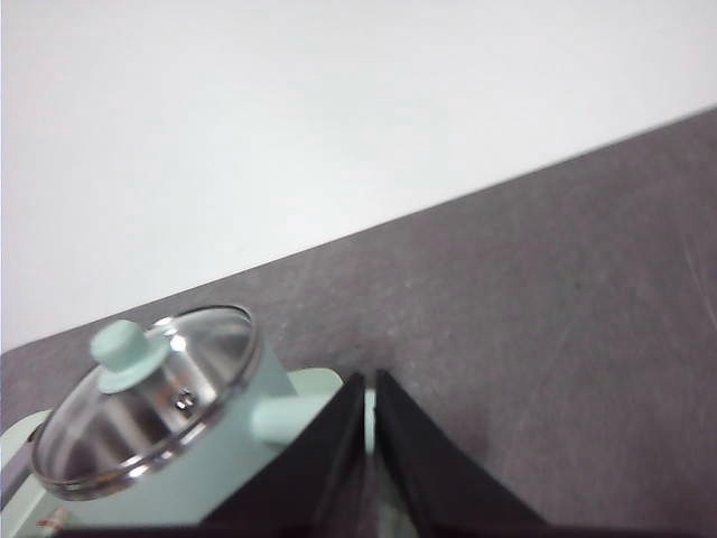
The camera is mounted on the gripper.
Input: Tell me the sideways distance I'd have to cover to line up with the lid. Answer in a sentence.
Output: Compared with the fingertips, the lid sits off to the side by 12.8 cm to the left.
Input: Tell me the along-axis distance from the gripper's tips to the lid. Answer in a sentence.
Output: Projected onto the approach axis, the distance from the fingertips to the lid comes to 16.2 cm.
